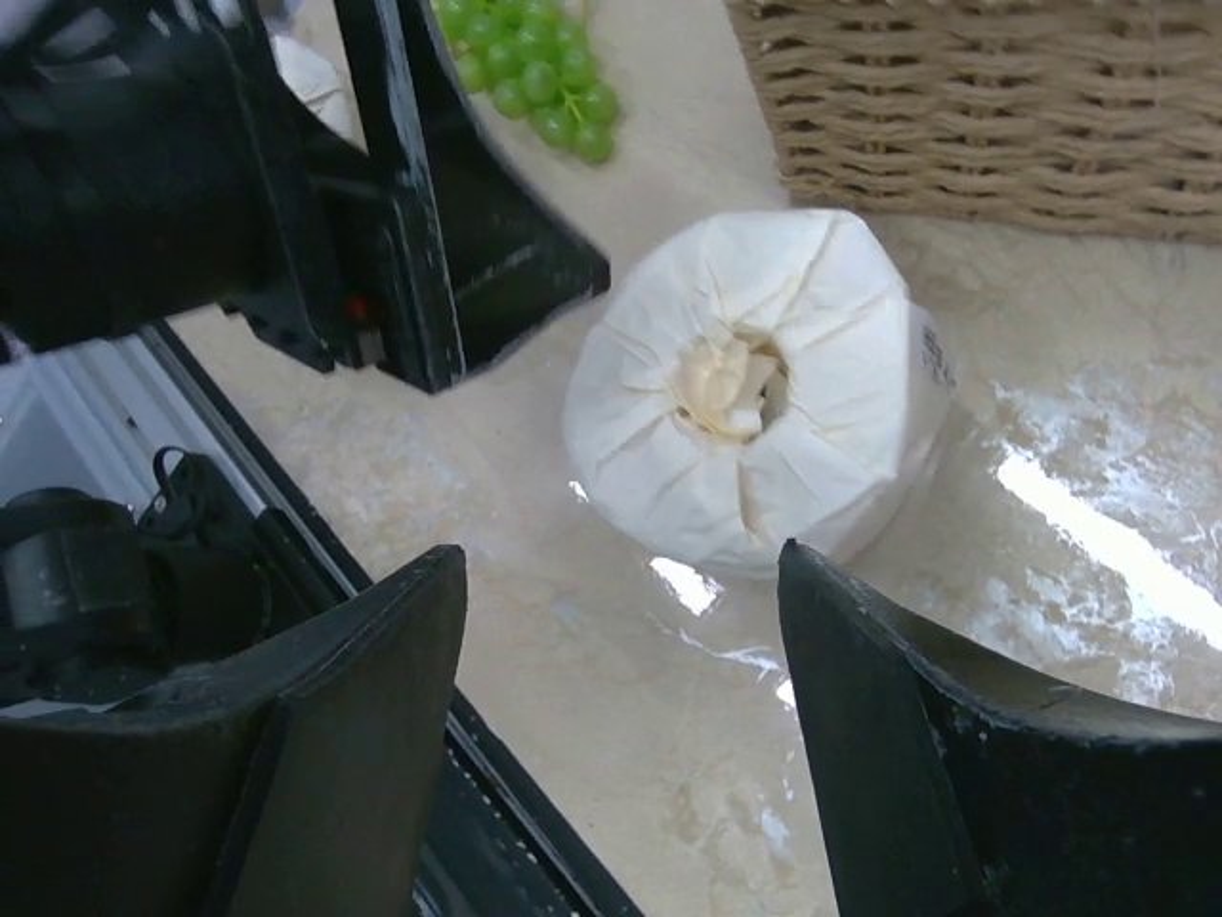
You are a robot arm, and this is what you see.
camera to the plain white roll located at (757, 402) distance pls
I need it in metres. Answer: 0.225
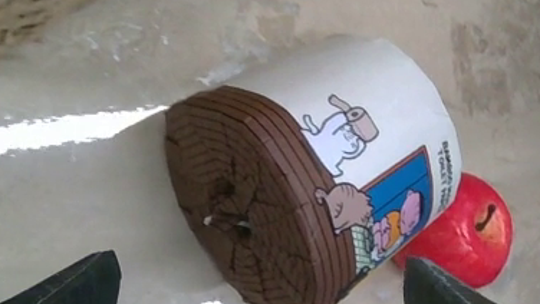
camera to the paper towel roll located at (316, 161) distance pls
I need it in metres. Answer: 0.230
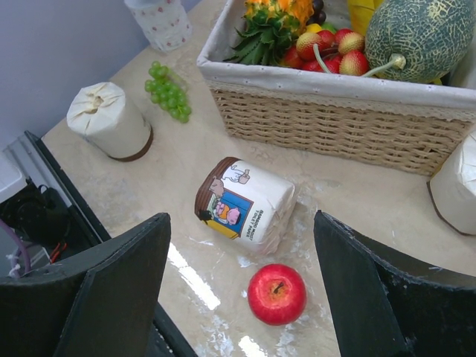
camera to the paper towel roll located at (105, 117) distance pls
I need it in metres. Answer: 0.490
